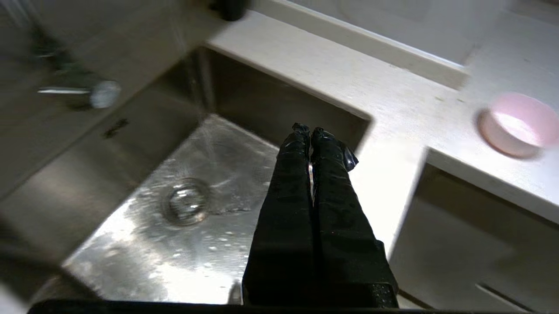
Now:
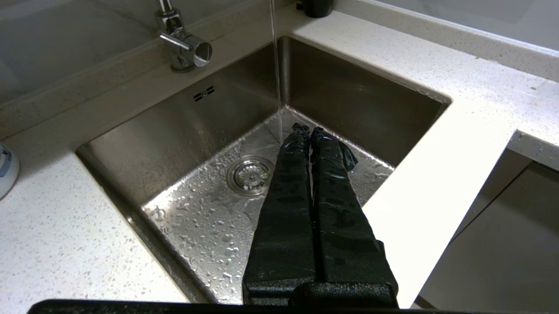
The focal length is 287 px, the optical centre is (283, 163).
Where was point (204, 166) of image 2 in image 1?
[132, 200]
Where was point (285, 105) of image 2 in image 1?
[212, 115]
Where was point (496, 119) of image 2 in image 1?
[411, 136]
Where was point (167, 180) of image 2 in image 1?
[89, 226]
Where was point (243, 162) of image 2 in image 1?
[176, 187]
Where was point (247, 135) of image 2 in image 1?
[176, 155]
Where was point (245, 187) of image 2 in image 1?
[182, 216]
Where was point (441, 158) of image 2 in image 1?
[368, 188]
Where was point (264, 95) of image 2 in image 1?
[187, 110]
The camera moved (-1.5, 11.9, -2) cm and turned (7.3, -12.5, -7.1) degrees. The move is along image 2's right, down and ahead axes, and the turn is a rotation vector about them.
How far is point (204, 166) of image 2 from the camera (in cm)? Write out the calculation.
Match in image 1: (132, 200)
Lens distortion: small
With the camera's turn undone = (132, 200) rotated by (-7.3, 12.5, 7.1) degrees = (197, 219)
Disparity in y = 219 - 166 = 53 px
Pixels from centre = 219 - 163 = 56 px
Depth = (focal length * move down - pixels from centre * move ahead) / disparity = (287 * 11.9 - 56 * (-2)) / 53 = (3415.3 - (-112)) / 53 = 3527.3 / 53 = 66.6 cm
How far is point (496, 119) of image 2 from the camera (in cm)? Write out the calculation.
Match in image 1: (411, 136)
Lens distortion: small
With the camera's turn undone = (411, 136) rotated by (-7.3, 12.5, 7.1) degrees = (496, 194)
Disparity in y = 194 - 119 = 75 px
Pixels from centre = 194 - 163 = 31 px
Depth = (focal length * move down - pixels from centre * move ahead) / disparity = (287 * 11.9 - 31 * (-2)) / 75 = (3415.3 - (-62)) / 75 = 3477.3 / 75 = 46.4 cm
